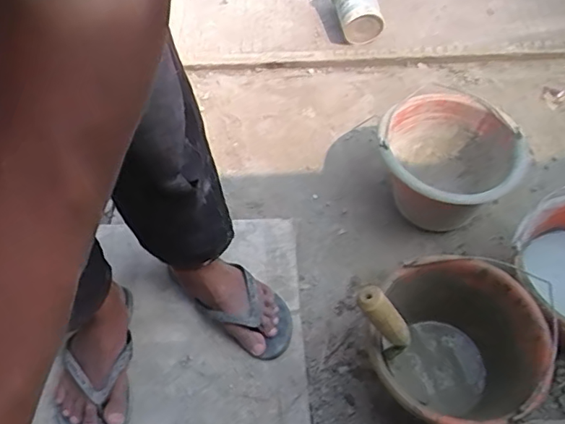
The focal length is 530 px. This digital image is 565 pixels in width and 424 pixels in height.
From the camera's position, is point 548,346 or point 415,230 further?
point 415,230

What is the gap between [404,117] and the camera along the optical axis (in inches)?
39.50

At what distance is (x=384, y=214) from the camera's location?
3.393ft

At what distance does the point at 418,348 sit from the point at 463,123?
1.458ft

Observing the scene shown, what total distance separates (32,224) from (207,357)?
0.719 metres

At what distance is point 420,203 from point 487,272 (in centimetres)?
26.7

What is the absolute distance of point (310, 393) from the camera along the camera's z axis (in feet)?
2.674

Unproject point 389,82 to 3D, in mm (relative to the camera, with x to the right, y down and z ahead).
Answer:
(254, -307, 1254)

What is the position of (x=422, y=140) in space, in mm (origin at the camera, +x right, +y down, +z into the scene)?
(275, -140, 1041)

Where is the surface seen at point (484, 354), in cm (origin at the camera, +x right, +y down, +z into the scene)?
(31.5, 22.3, 82.6)

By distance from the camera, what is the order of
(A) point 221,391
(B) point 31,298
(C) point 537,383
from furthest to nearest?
(A) point 221,391, (C) point 537,383, (B) point 31,298

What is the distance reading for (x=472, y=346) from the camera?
83.9 centimetres

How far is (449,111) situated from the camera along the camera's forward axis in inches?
40.21

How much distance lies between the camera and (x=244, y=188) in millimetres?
1043

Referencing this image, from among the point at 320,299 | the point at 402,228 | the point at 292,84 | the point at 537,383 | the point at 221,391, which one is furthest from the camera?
the point at 292,84

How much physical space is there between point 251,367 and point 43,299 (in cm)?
71.4

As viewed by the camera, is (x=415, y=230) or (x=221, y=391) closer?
(x=221, y=391)

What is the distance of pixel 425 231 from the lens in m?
1.004

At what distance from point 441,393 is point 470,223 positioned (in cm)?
34.3

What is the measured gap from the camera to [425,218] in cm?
100.6

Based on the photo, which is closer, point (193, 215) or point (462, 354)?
point (193, 215)

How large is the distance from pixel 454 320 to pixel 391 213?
0.270 metres

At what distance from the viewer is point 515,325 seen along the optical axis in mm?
751
